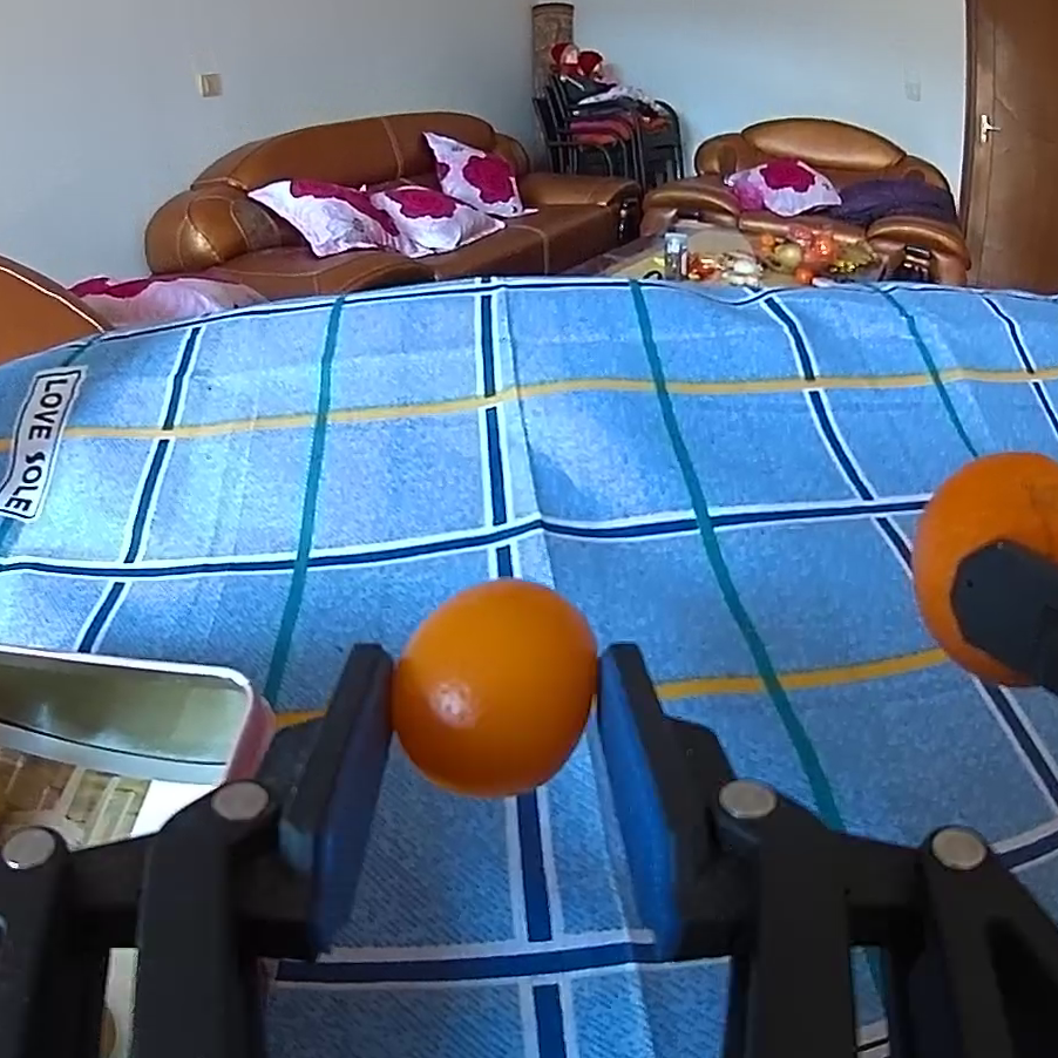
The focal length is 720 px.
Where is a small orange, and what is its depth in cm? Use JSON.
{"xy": [496, 678], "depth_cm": 10.7}
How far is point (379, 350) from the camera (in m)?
0.339
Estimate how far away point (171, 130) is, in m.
2.165
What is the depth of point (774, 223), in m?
2.690
